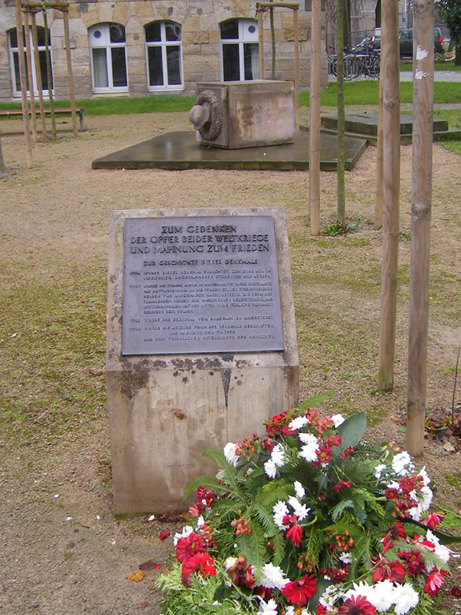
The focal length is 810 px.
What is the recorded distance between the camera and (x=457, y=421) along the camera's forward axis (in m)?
3.93

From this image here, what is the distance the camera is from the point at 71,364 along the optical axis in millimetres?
4967

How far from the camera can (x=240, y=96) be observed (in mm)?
11470

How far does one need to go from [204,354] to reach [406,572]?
3.86 ft

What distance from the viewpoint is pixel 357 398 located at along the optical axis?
14.0 ft

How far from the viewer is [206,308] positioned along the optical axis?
3389 mm

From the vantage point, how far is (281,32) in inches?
862

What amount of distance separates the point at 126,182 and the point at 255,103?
247 centimetres

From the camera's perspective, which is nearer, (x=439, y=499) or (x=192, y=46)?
(x=439, y=499)

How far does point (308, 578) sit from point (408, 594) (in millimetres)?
332

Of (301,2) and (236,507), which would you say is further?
(301,2)

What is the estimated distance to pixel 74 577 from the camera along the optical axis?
3.03 metres

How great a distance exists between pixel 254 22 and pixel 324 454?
70.2 feet

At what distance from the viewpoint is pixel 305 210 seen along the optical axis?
8.53 metres

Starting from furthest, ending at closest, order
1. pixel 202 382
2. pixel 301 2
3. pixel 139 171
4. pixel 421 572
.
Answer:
pixel 301 2 → pixel 139 171 → pixel 202 382 → pixel 421 572

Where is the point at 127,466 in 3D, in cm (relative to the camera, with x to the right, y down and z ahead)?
(-42, 65, 332)

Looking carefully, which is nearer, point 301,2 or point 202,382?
point 202,382

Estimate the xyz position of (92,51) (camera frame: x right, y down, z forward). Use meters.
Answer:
(-3.87, -7.19, 22.79)

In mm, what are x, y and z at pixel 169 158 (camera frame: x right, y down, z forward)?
(-837, -2052, 11123)

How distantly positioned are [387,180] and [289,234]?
3.54 metres

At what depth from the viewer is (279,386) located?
327 cm

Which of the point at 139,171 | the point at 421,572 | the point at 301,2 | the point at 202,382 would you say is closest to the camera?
the point at 421,572

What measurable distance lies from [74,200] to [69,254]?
222 cm
